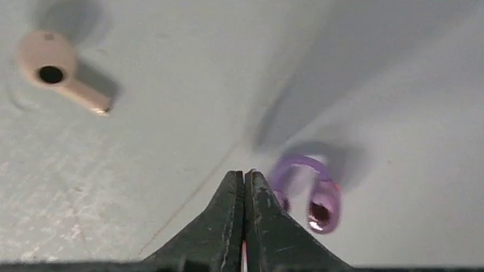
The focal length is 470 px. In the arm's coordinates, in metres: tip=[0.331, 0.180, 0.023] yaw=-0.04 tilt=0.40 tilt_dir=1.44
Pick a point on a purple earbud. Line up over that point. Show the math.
Purple earbud: pixel (324, 210)
Spot straight below the gripper: (243, 162)
Offset right in the image ≈ 0.029 m
Offset up in the image ≈ -0.021 m
Image right, in the arm's axes = (cos(yaw), sin(yaw)) = (cos(-0.04), sin(-0.04)) = (0.999, -0.040)
Image up, in the arm's axes = (-sin(yaw), cos(yaw)) = (0.040, 0.999)
Move = offset right × image right + offset up × image up = 0.029 × (0.999, -0.040) + (-0.021) × (0.040, 0.999) = (0.028, -0.022) m
New position = tip + move = (0.331, 0.180) + (0.028, -0.022) = (0.359, 0.158) m
Length of the move = √(0.028² + (-0.022)²) = 0.036 m
Lined up already (within 0.02 m)? 0.036 ≥ 0.02, so no
